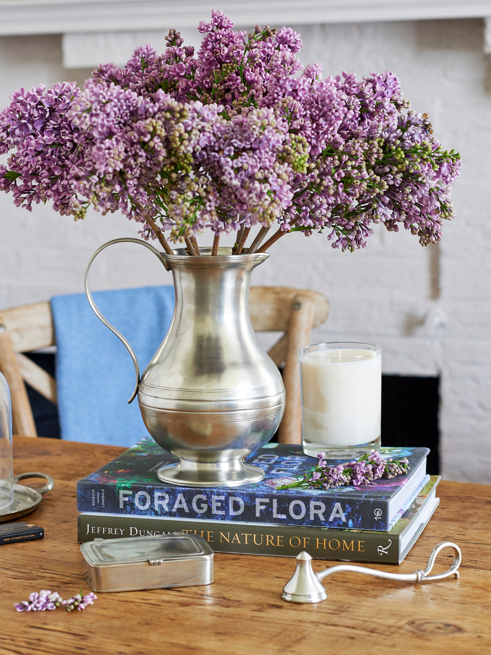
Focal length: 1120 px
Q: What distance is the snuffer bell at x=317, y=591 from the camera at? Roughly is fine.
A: 36 in
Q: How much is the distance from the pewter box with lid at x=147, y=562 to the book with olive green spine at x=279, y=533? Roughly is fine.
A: 5 in
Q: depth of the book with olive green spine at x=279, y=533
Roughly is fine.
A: 39 in
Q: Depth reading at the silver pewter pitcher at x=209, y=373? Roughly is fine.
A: 39 in
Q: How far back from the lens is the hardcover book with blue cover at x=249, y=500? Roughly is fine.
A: 39 in
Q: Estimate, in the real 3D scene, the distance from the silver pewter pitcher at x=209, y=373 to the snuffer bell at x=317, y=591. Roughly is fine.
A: 9 in
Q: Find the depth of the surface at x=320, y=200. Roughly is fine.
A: 38 in
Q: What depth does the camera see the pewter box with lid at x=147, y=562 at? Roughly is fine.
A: 37 in
